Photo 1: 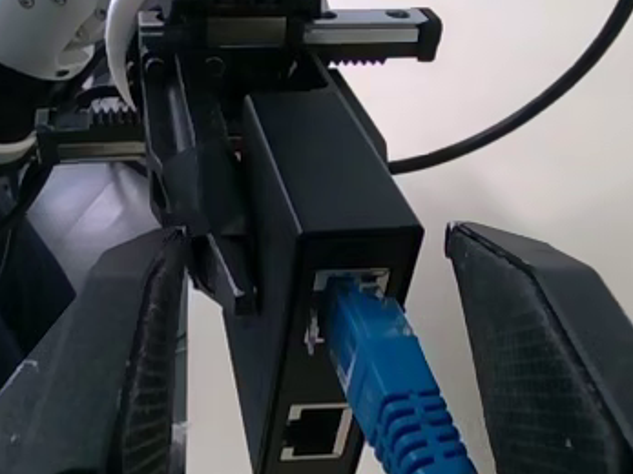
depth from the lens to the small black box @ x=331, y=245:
10.2 cm
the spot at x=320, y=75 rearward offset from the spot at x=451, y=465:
6.5 cm
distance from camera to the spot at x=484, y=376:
9.1 cm
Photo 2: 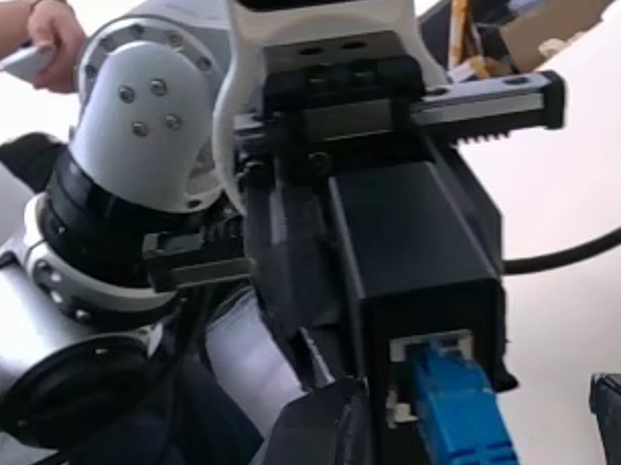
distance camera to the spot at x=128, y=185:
26.5 cm
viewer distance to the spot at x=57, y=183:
28.5 cm
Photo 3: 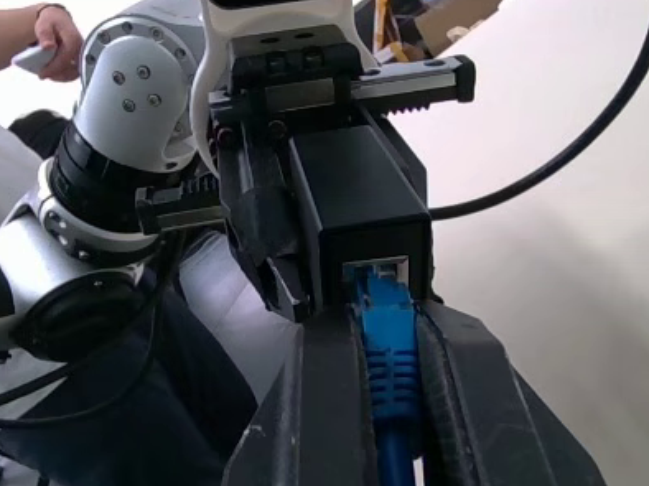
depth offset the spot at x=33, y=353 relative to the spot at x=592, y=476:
25.7 cm
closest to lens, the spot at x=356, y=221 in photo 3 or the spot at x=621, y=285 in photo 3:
the spot at x=356, y=221 in photo 3
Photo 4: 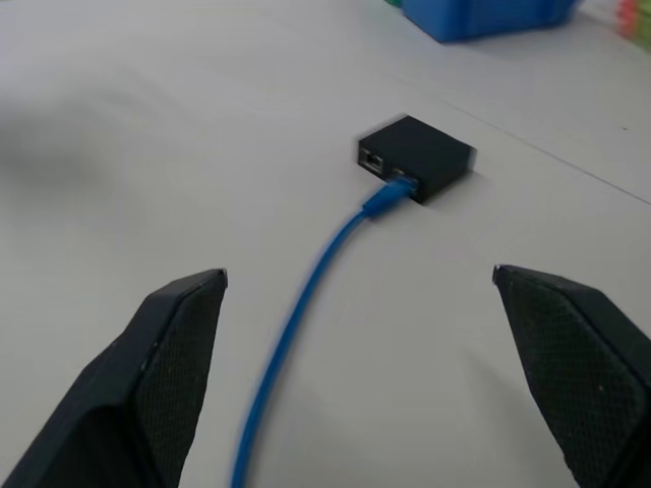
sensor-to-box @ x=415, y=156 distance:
23.0 cm
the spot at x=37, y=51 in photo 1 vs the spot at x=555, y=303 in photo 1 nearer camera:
the spot at x=555, y=303 in photo 1
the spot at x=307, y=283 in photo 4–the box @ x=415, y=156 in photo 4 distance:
10.1 cm
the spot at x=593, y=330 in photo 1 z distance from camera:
7.2 cm
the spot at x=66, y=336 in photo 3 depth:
31.3 cm
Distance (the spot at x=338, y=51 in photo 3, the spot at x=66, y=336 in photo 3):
21.9 cm
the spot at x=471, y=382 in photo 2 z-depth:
10.1 cm
